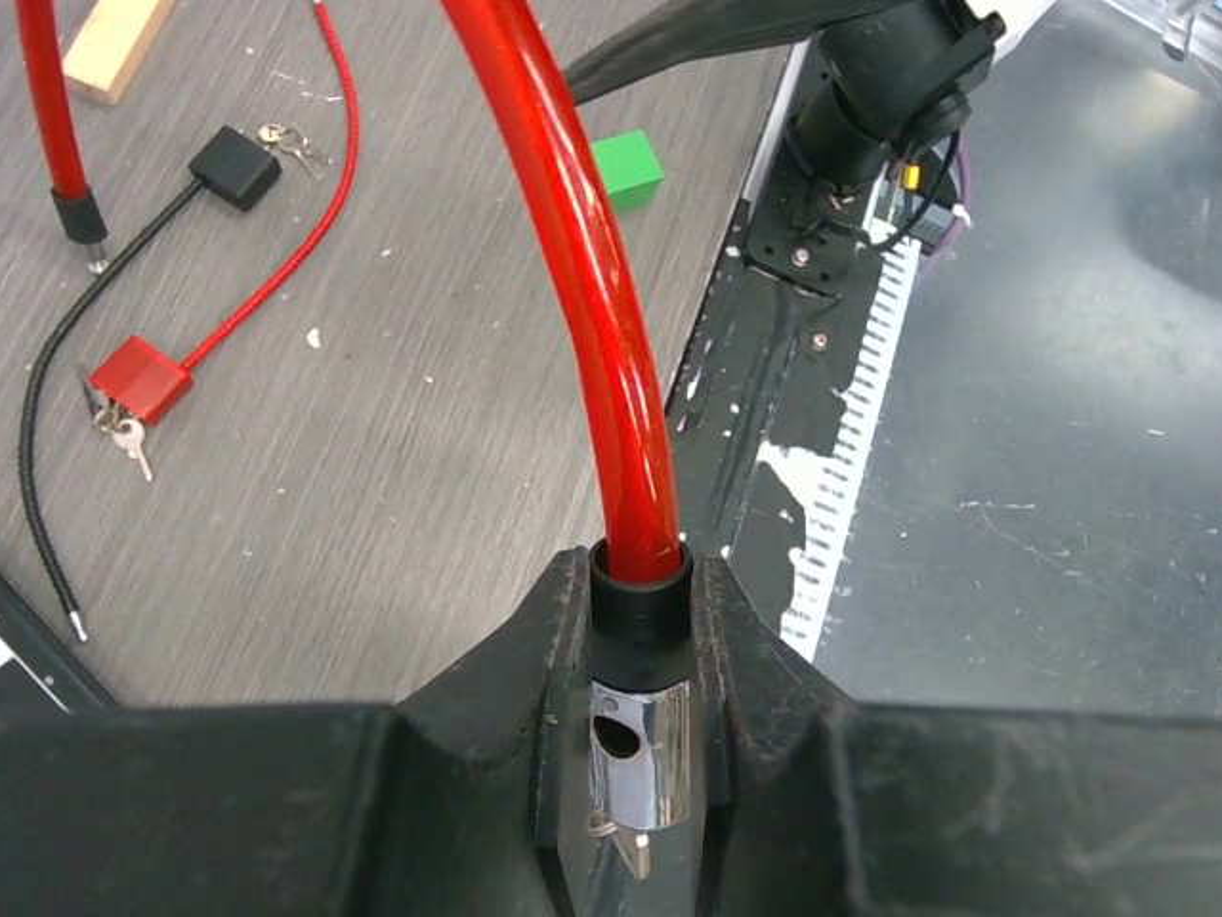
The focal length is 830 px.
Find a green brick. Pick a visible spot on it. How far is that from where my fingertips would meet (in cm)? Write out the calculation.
Where the fingertips would meet: pixel (631, 562), depth ~ 14.9 cm
Green brick: pixel (623, 153), depth ~ 47.3 cm
Forward = object depth - fingertip depth = 47.3 - 14.9 = 32.4 cm
Right of the fingertips ~ -1.2 cm
Down from the fingertips ~ -19.4 cm
Distance = sqrt(forward**2 + right**2 + down**2) = sqrt(32.4**2 + (-1.2)**2 + (-19.4)**2) = 37.8 cm
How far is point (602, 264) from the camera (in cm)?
13.1
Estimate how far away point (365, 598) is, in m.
0.419
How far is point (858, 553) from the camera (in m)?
0.498
